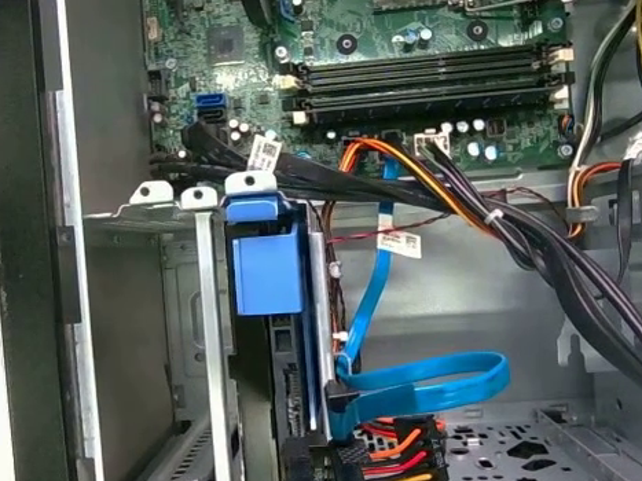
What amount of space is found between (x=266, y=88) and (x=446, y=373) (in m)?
0.196

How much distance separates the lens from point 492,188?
32.9 cm

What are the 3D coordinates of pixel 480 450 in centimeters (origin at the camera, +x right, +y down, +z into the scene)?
(8.5, 11.2, 29.2)

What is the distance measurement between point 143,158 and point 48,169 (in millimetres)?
129

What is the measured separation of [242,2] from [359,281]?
0.563ft

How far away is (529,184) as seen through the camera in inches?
12.93

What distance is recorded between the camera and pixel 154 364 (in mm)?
298

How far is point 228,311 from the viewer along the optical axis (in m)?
0.194

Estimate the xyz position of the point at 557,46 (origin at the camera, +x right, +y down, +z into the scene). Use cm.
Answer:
(13.2, -10.9, 31.5)

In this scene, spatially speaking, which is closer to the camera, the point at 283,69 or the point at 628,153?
the point at 628,153

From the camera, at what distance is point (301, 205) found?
0.195 m

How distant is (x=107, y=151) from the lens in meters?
0.239

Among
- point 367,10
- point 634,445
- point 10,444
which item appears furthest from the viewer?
point 367,10

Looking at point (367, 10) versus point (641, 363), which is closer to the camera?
point (641, 363)

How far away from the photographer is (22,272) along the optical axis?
167 millimetres

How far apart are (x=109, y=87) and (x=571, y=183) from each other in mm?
248

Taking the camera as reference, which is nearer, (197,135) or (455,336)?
(197,135)

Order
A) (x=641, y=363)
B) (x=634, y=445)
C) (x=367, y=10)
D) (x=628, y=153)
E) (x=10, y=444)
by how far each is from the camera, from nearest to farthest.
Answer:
(x=10, y=444)
(x=641, y=363)
(x=628, y=153)
(x=634, y=445)
(x=367, y=10)

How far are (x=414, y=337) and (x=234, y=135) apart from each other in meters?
0.164

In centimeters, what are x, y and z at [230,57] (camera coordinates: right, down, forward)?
(-5.4, -11.0, 32.5)

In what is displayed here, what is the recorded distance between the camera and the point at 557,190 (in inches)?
12.86

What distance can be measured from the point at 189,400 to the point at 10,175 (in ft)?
0.680

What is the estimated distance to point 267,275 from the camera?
18.3cm
